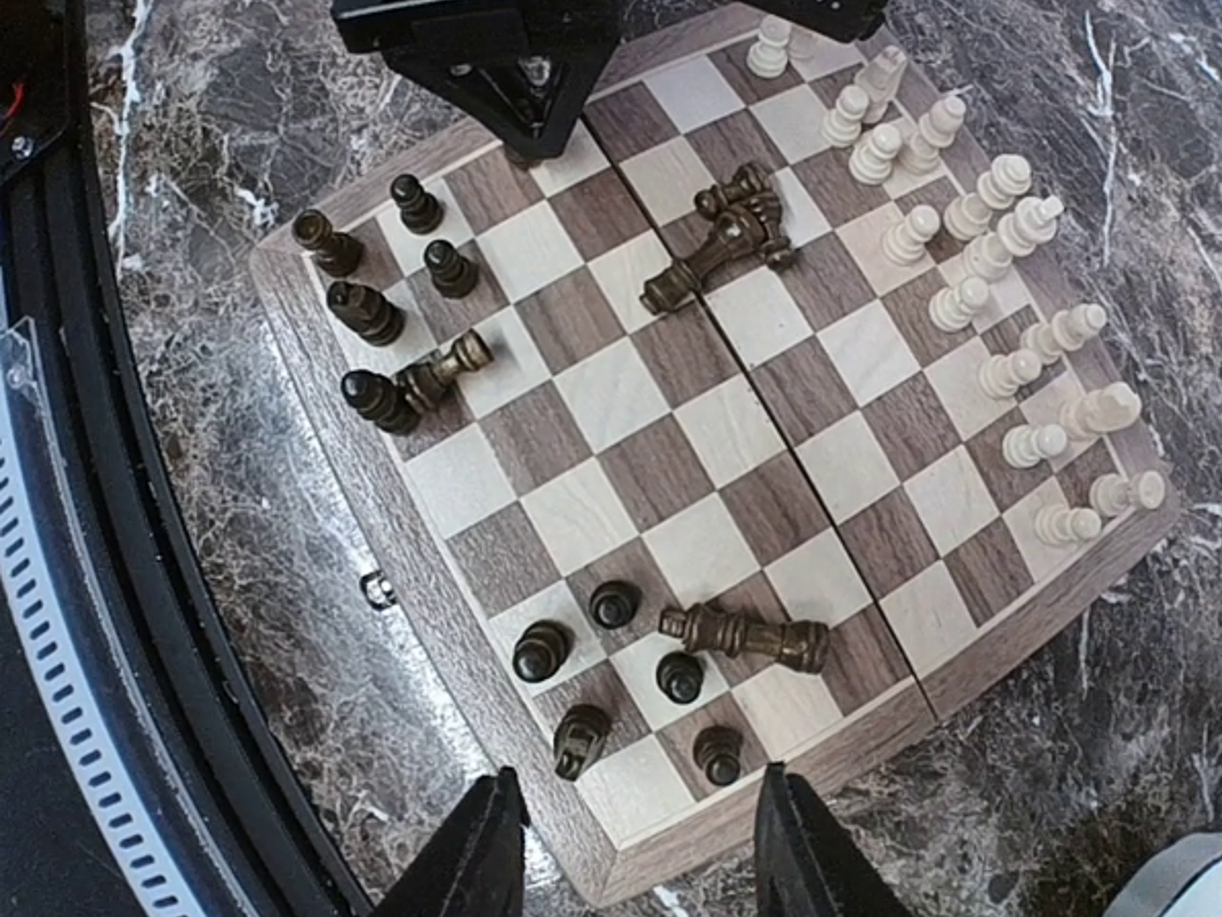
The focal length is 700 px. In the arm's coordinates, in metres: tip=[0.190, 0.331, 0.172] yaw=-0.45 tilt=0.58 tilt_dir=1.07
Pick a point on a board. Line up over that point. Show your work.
Board: at (776, 450)
Spot straight below the gripper: (628, 660)
Offset right in the picture ≈ 0.051 m
Offset up in the picture ≈ 0.070 m
Picture right, in the arm's axes = (cos(yaw), sin(yaw)) = (cos(-0.45), sin(-0.45)) = (0.900, -0.435)
Picture up, in the arm's axes = (-sin(yaw), cos(yaw)) = (0.435, 0.900)
Move = offset right × picture right + offset up × picture up = 0.051 × (0.900, -0.435) + 0.070 × (0.435, 0.900) = (0.076, 0.041) m
New position = tip + move = (0.190, 0.331) + (0.076, 0.041) = (0.266, 0.372) m
Length of the move = √(0.076² + 0.041²) = 0.086 m
Lined up already (within 0.02 m)? 0.086 ≥ 0.02, so no
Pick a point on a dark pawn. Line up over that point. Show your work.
Dark pawn: at (421, 212)
Spot straight below the gripper: (628, 660)
Offset right in the picture ≈ -0.074 m
Offset up in the picture ≈ 0.155 m
Picture right, in the arm's axes = (cos(yaw), sin(yaw)) = (cos(-0.45), sin(-0.45)) = (0.900, -0.435)
Picture up, in the arm's axes = (-sin(yaw), cos(yaw)) = (0.435, 0.900)
Move = offset right × picture right + offset up × picture up = -0.074 × (0.900, -0.435) + 0.155 × (0.435, 0.900) = (0.001, 0.172) m
New position = tip + move = (0.190, 0.331) + (0.001, 0.172) = (0.191, 0.503) m
Length of the move = √(0.001² + 0.172²) = 0.172 m
Lined up already (within 0.02 m)? 0.172 ≥ 0.02, so no
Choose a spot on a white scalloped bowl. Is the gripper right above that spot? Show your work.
White scalloped bowl: at (1177, 899)
Spot straight below the gripper: (628, 660)
Offset right in the picture ≈ 0.236 m
Offset up in the picture ≈ -0.128 m
Picture right, in the arm's axes = (cos(yaw), sin(yaw)) = (cos(-0.45), sin(-0.45)) = (0.900, -0.435)
Picture up, in the arm's axes = (-sin(yaw), cos(yaw)) = (0.435, 0.900)
Move = offset right × picture right + offset up × picture up = 0.236 × (0.900, -0.435) + (-0.128) × (0.435, 0.900) = (0.157, -0.218) m
New position = tip + move = (0.190, 0.331) + (0.157, -0.218) = (0.347, 0.113) m
Length of the move = √(0.157² + (-0.218)²) = 0.269 m
Lined up (within 0.02 m)? 0.269 ≥ 0.02, so no
